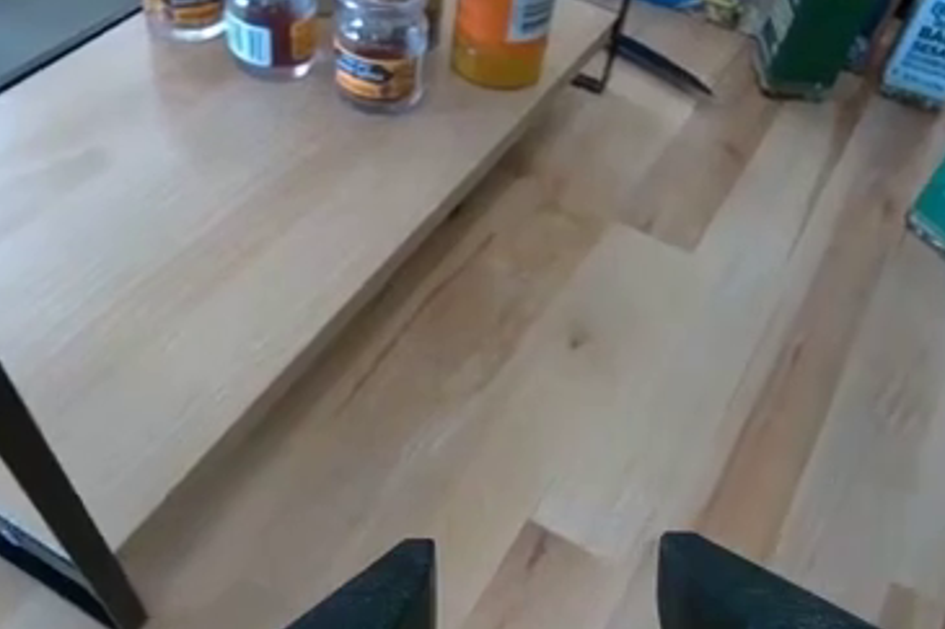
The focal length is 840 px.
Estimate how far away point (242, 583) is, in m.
0.29
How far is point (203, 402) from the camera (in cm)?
28.4
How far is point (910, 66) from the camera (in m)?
0.51
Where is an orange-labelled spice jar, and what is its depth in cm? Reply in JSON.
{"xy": [511, 19], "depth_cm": 38.0}
